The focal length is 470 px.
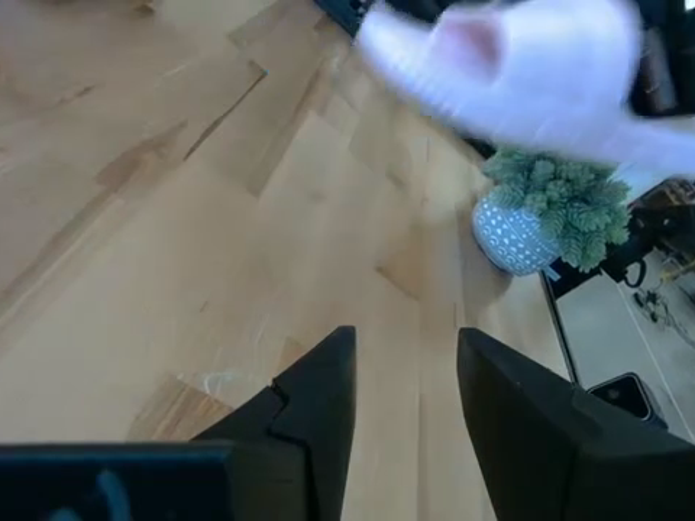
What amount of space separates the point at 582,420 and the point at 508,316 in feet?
1.236

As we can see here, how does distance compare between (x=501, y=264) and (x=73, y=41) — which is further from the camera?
(x=501, y=264)

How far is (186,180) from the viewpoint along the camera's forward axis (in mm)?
250

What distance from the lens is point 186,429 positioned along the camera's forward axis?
0.569 feet

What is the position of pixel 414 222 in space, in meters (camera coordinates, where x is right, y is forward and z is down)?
(0.059, 0.406, -0.033)

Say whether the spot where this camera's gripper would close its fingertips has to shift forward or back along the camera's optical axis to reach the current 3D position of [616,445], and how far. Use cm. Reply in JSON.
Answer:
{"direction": "back", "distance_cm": 5.4}

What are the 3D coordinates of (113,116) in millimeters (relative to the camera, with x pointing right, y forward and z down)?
(-120, 244, -74)

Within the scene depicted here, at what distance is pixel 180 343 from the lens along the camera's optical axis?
7.58 inches

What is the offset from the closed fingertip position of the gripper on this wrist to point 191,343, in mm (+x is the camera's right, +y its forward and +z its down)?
(-79, 87, 14)

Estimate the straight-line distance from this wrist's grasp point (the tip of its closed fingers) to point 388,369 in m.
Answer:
0.163

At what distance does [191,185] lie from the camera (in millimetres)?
251

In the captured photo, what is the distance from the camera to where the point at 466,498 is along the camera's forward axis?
24.7 centimetres

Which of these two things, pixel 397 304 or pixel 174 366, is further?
pixel 397 304

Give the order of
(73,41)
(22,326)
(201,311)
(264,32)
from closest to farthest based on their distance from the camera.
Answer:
(22,326) < (201,311) < (73,41) < (264,32)

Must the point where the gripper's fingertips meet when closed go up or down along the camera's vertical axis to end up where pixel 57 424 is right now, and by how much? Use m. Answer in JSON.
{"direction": "down", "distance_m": 0.031}

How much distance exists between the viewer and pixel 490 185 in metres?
0.634

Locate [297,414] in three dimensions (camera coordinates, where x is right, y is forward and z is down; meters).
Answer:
(-0.007, 0.065, 0.021)

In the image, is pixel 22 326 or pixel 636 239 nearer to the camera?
pixel 22 326

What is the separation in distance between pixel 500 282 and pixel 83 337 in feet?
1.219

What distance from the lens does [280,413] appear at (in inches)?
2.57

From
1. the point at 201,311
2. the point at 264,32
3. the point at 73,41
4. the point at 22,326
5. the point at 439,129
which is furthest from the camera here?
the point at 439,129

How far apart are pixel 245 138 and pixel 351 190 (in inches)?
3.60

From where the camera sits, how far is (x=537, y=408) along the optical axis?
6.6 centimetres

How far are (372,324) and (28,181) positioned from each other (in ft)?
0.601

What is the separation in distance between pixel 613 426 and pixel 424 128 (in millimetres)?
573

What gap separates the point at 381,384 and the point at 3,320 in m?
0.172

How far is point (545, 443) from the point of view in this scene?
0.209ft
